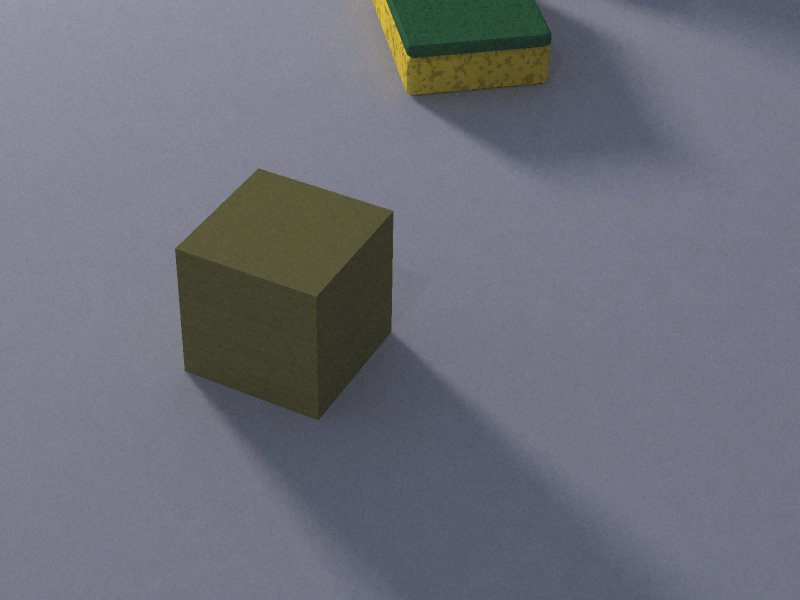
Q: How far from the camera would you say the spot at pixel column 567, row 212 is (mm)? Reply in plain English.
A: The estimated depth of the spot at pixel column 567, row 212 from the camera is 700 millimetres.
Q: what depth is the cube seen at column 286, row 291 at
Use mm. Reply in plain English.
A: The depth of the cube seen at column 286, row 291 is 574 millimetres.
Q: How far off is the spot at pixel column 330, row 256 from whoever took this picture (mm)? Reply in plain English.
A: The estimated depth of the spot at pixel column 330, row 256 from the camera is 585 millimetres.
Q: Please estimate how far the cube seen at column 286, row 291 lies from the spot at pixel column 445, row 395. Use mm. Reply in plain English.
A: The straight-line distance between the cube seen at column 286, row 291 and the spot at pixel column 445, row 395 is 75 millimetres.
Q: checking depth order, the spot at pixel column 532, row 2 or the spot at pixel column 213, row 235 nearer the camera? Reply in plain English.
A: The nearer to the camera, of the spot at pixel column 532, row 2 and the spot at pixel column 213, row 235, is the spot at pixel column 213, row 235.
Q: How far away does the spot at pixel column 317, row 340 sit from the point where this was shot (mm)? Reply in plain English.
A: The spot at pixel column 317, row 340 is at a depth of 580 millimetres.
Q: I want to know how far the spot at pixel column 317, row 340 is from the spot at pixel column 213, row 235. Use mm. Reply in plain English.
A: The spot at pixel column 317, row 340 and the spot at pixel column 213, row 235 are 52 millimetres apart.
Q: what's the real distance the spot at pixel column 532, row 2 to the spot at pixel column 330, row 256
Use mm. Reply in plain English.
A: Going straight from the spot at pixel column 532, row 2 to the spot at pixel column 330, row 256 covers 242 millimetres.
